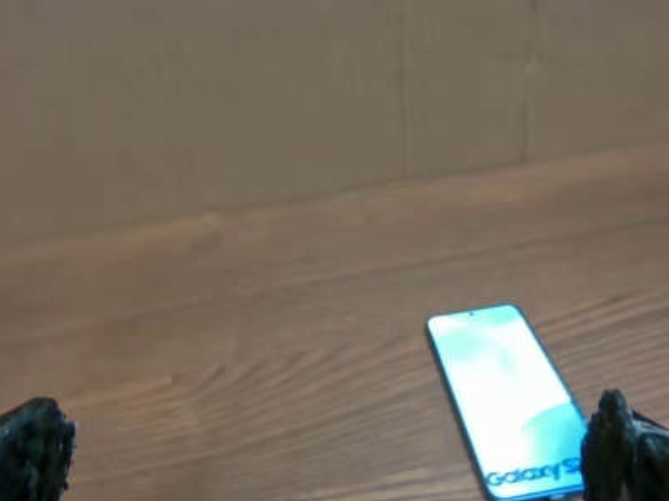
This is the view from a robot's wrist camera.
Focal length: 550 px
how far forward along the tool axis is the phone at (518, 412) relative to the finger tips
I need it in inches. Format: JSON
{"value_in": 7.7}

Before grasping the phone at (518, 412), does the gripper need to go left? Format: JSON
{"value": false}

